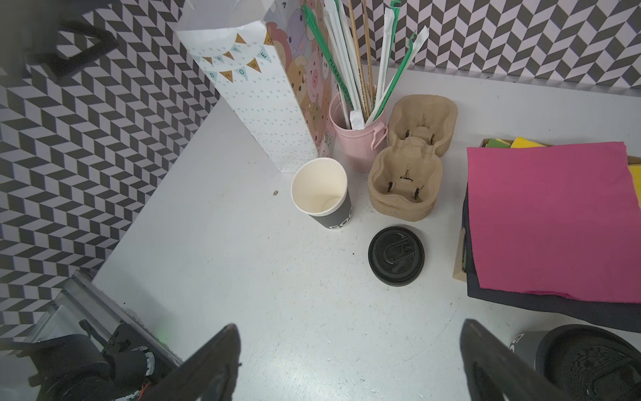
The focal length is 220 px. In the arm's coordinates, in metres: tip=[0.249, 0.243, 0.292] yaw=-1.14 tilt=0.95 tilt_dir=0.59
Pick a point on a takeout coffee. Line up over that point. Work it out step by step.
Takeout coffee: at (586, 361)
Going straight down, the gripper lands at: (378, 330)
Error right in the image ≈ 0.184 m
Error up in the image ≈ -0.024 m
Image right, in the arm's axes = (cos(yaw), sin(yaw)) = (cos(-1.14), sin(-1.14)) = (0.418, -0.909)
Image up, in the arm's axes = (-sin(yaw), cos(yaw)) = (0.909, 0.418)
Move = error right · image right + error up · image up = 0.184 · (0.418, -0.909) + (-0.024) · (0.909, 0.418) = (0.055, -0.177) m
Target = tip + move = (0.249, 0.243) + (0.055, -0.177) = (0.304, 0.066) m
Length of the move = √(0.055² + (-0.177)²) = 0.185 m
Lined up to begin with (within 0.02 m)? 0.185 ≥ 0.02, so no
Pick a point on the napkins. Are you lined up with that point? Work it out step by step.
Napkins: at (548, 215)
Going straight down, the gripper lands at: (378, 330)
Error right in the image ≈ 0.241 m
Error up in the image ≈ 0.130 m
Image right, in the arm's axes = (cos(yaw), sin(yaw)) = (cos(-1.14), sin(-1.14)) = (0.418, -0.909)
Image up, in the arm's axes = (-sin(yaw), cos(yaw)) = (0.909, 0.418)
Move = error right · image right + error up · image up = 0.241 · (0.418, -0.909) + 0.130 · (0.909, 0.418) = (0.219, -0.165) m
Target = tip + move = (0.249, 0.243) + (0.219, -0.165) = (0.468, 0.078) m
Length of the move = √(0.219² + (-0.165)²) = 0.274 m
Lined up (within 0.02 m)? 0.274 ≥ 0.02, so no
